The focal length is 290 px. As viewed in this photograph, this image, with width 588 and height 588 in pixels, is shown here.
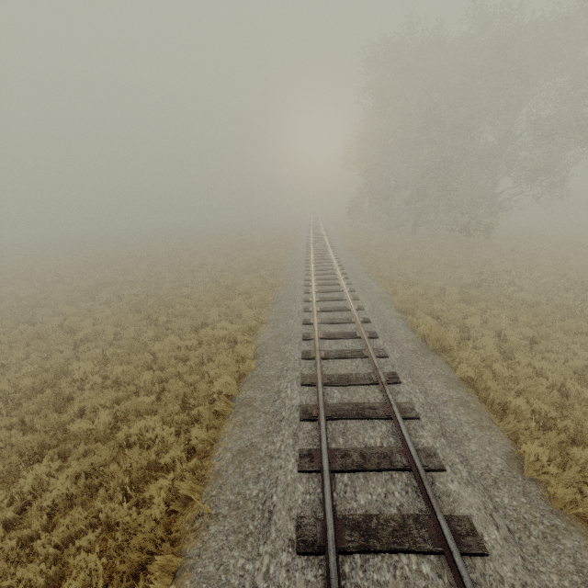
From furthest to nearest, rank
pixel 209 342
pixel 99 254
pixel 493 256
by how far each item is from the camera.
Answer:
pixel 99 254 > pixel 493 256 > pixel 209 342

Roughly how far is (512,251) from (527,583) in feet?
72.2

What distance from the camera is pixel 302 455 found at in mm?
5379

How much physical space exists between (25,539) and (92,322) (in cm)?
1037

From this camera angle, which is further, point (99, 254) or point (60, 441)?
point (99, 254)

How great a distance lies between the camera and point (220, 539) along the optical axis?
4.31 meters

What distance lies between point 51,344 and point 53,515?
8.36m

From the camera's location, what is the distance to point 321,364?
8188 mm

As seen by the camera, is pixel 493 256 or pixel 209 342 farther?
pixel 493 256

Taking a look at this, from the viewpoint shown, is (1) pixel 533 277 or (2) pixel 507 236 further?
(2) pixel 507 236

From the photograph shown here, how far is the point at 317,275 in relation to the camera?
688 inches

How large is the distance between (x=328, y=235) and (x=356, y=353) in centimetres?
2650

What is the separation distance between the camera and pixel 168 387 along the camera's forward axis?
27.1 feet

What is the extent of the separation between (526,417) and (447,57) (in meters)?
29.3

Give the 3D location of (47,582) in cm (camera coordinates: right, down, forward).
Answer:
(-358, 420, 427)

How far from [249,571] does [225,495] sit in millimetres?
1212

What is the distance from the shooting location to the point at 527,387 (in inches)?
296

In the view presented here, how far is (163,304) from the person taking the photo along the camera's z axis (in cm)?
1479

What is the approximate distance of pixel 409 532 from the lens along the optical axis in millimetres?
4074

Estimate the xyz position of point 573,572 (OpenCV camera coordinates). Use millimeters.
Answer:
(3548, 3536, 3729)

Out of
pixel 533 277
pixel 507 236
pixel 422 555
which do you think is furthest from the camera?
pixel 507 236

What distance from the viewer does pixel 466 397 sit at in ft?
23.0

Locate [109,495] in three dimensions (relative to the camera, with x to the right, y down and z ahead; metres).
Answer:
(-3.36, 3.68, 5.36)
